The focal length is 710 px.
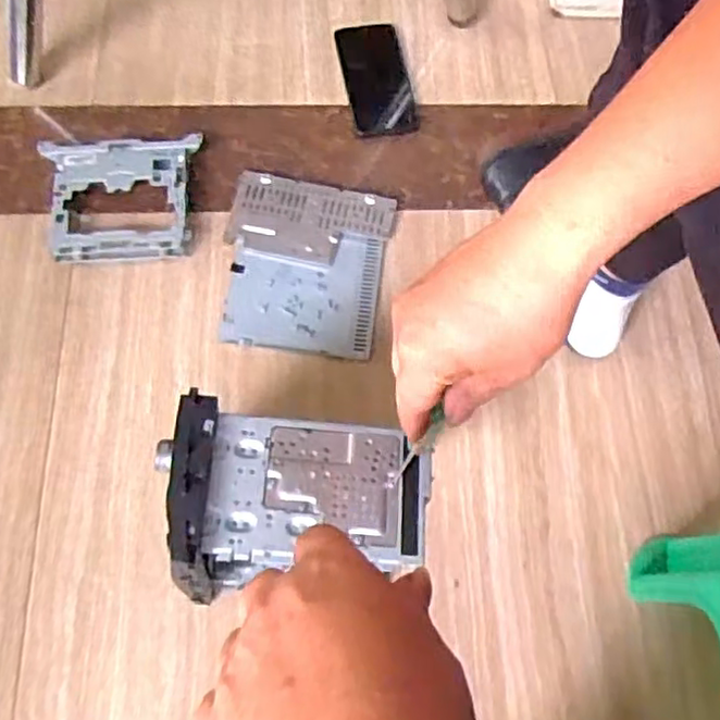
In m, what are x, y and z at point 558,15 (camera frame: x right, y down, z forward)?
(0.260, -0.452, 0.928)

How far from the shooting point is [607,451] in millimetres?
709

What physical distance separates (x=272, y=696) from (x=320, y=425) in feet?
0.989

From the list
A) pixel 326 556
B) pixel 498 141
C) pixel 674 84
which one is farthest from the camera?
pixel 498 141

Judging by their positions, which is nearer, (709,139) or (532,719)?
(709,139)

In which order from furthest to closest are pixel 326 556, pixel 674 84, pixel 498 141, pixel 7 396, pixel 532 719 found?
pixel 498 141, pixel 7 396, pixel 532 719, pixel 674 84, pixel 326 556

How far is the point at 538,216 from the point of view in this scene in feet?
1.029

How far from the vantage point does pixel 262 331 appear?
2.415 ft

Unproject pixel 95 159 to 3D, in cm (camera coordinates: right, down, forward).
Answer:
(-29.0, -22.0, 77.5)

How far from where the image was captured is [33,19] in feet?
2.592

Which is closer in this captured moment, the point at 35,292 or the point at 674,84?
the point at 674,84

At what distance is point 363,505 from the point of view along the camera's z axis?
48.9 cm

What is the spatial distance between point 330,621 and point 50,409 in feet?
1.842

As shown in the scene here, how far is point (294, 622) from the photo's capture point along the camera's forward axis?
0.228 m

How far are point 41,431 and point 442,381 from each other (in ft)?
1.618

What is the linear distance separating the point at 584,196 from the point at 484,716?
1.576 ft

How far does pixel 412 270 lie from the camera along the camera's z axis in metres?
0.777

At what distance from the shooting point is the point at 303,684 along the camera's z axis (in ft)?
0.679

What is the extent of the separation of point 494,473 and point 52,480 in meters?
0.422

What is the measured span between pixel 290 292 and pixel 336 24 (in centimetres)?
37.3

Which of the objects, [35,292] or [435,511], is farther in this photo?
[35,292]

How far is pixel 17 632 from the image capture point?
0.623 m

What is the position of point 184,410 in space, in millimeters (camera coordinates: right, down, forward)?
(-122, 35, 489)
